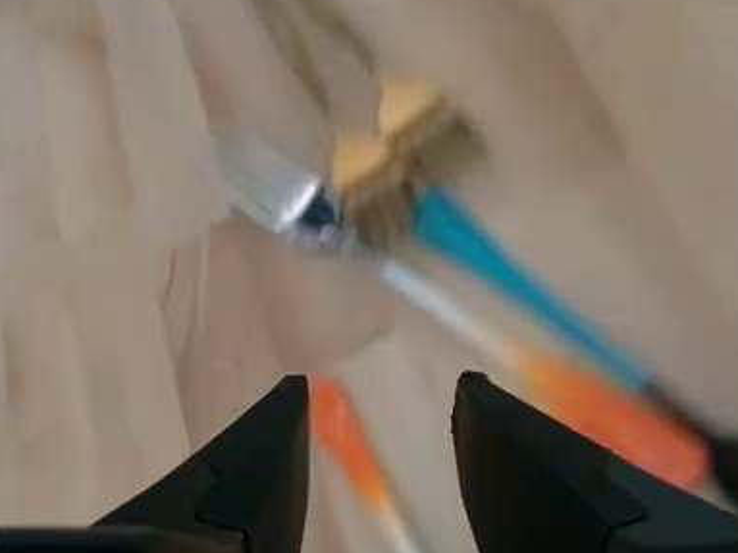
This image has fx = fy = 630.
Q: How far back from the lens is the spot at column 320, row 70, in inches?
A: The depth is 10.3 in.
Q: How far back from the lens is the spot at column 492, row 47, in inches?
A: The depth is 9.2 in.
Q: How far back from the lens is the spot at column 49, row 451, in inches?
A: The depth is 10.2 in.
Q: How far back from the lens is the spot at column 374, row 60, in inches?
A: The depth is 9.9 in.
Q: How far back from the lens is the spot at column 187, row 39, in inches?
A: The depth is 11.8 in.
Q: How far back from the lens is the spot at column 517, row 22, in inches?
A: The depth is 9.2 in.
